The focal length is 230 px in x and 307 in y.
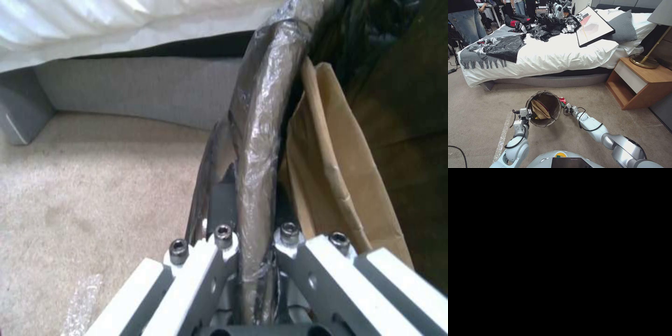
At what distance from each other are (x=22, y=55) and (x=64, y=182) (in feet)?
0.72

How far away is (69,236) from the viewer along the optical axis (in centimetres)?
43.5

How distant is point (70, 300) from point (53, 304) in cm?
2.7

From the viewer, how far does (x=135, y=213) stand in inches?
18.16

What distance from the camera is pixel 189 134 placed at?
1.981ft

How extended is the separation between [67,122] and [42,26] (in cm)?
27.1

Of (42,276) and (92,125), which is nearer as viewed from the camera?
(42,276)

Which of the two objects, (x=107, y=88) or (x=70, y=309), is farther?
(x=107, y=88)

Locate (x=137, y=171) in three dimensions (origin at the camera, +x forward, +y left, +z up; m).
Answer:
(0.531, 0.199, -0.005)

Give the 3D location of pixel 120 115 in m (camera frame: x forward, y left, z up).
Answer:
(0.667, 0.301, 0.117)

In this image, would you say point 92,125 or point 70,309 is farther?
point 92,125

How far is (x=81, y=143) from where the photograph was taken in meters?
0.60

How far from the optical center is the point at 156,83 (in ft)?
1.94

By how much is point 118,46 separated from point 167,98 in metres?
0.15

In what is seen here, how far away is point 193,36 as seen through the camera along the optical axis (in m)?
0.46

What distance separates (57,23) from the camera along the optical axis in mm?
429

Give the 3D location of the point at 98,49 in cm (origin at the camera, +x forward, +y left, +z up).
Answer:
(49.0, 26.9, 19.5)

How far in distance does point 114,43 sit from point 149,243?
1.050ft

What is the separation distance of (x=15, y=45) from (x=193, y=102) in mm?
375

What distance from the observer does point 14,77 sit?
54.3 centimetres

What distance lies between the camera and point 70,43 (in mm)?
476
